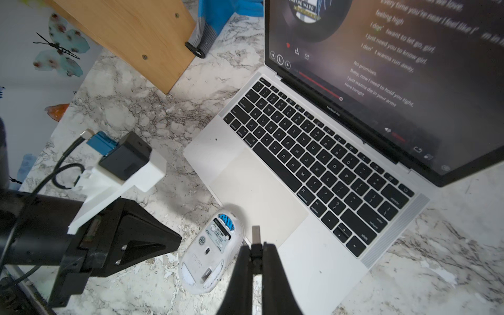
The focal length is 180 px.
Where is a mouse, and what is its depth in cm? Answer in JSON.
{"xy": [211, 251], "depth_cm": 22.9}
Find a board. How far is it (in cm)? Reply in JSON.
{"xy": [131, 32], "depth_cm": 29.9}
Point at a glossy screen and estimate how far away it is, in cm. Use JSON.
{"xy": [409, 95], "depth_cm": 17.5}
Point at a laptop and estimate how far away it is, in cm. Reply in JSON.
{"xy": [259, 187], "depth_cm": 26.7}
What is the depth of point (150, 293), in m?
0.276
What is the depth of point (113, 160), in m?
0.151
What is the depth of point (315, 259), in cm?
22.1
